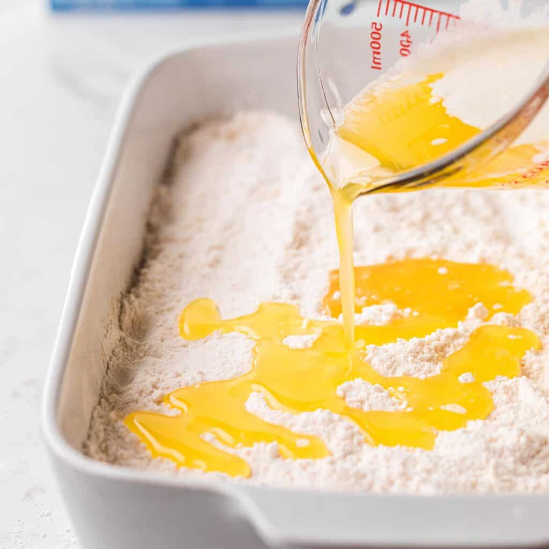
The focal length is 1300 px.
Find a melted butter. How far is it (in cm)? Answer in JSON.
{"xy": [342, 364], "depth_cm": 48.6}
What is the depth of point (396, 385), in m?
0.475
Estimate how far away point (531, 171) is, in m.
0.456
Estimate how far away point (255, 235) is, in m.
0.573
